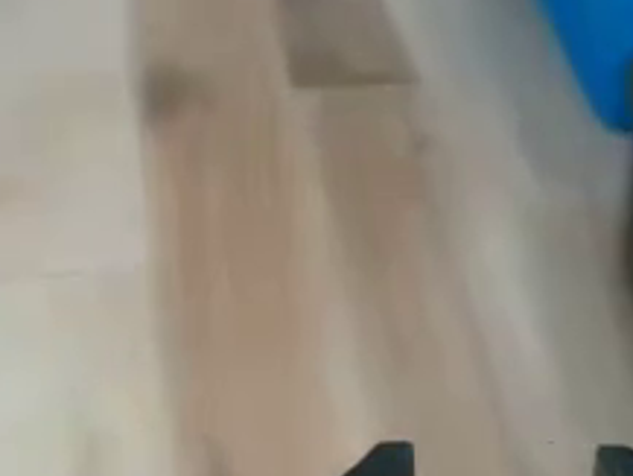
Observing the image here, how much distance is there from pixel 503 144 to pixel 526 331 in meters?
0.064

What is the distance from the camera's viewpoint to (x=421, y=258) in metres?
0.245

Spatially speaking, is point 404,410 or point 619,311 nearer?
point 404,410

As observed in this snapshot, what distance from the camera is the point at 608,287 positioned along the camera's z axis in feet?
0.791

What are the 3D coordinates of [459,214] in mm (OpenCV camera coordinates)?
(39, -6, 255)

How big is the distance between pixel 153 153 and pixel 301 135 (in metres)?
0.040

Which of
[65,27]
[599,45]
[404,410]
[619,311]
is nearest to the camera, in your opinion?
[404,410]

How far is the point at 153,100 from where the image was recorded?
0.904 ft

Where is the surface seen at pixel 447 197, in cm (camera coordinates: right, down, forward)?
(3.6, -1.1, 25.8)

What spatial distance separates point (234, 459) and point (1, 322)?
0.065 meters

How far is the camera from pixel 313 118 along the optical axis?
274 mm

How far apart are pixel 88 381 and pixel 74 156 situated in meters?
0.069

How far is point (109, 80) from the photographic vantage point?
28.0cm

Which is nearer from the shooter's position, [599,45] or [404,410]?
[404,410]

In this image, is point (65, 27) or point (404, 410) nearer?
point (404, 410)

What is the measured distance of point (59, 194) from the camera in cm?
25.2

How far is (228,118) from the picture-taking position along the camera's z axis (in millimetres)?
273

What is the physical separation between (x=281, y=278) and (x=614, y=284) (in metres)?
0.086

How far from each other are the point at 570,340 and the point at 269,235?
81mm

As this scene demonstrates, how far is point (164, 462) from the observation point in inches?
8.13

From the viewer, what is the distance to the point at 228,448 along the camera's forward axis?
209 millimetres

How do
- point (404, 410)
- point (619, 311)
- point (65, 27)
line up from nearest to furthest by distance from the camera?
point (404, 410) < point (619, 311) < point (65, 27)

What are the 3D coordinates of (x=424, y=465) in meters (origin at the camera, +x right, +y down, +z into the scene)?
(0.024, 0.051, 0.208)
